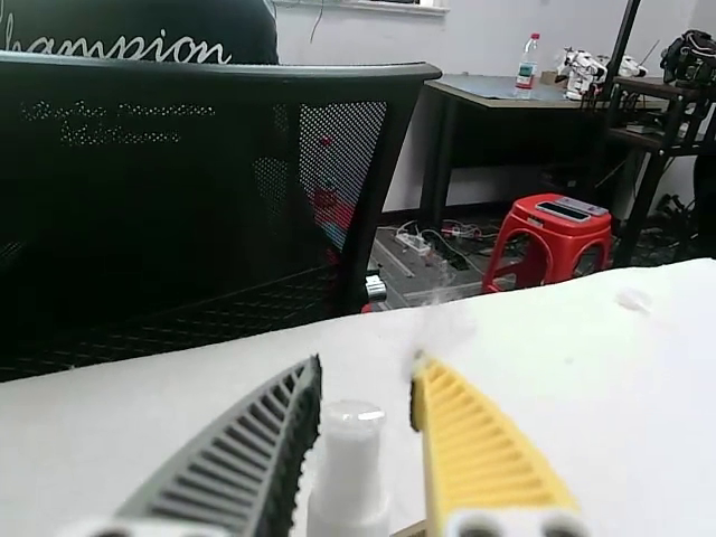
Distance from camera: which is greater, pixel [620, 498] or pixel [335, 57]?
pixel [335, 57]

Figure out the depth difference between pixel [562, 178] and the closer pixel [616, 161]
0.9 feet

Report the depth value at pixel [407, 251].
6.6 feet

